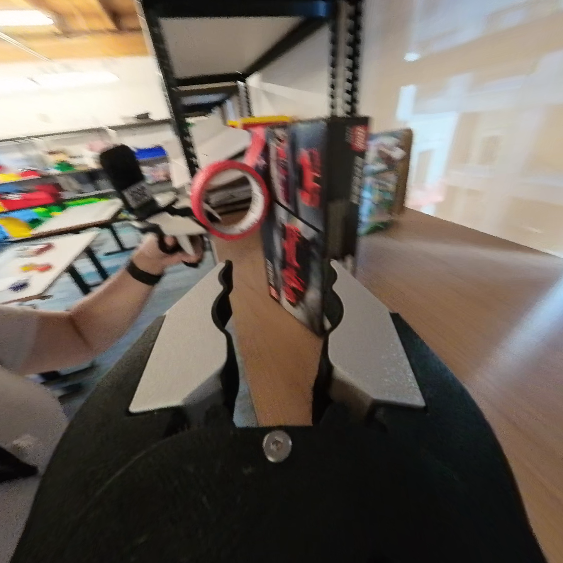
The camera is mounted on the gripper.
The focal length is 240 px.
[INFO] the spot at pixel (76, 30) range from camera: 13.5 feet
[INFO] range to the spot at pixel (261, 80): 5.4 feet
[INFO] distance camera to the spot at pixel (78, 376): 6.0 feet
[INFO] larger camera distance the spot at pixel (448, 207) or the spot at pixel (68, 161): the spot at pixel (68, 161)
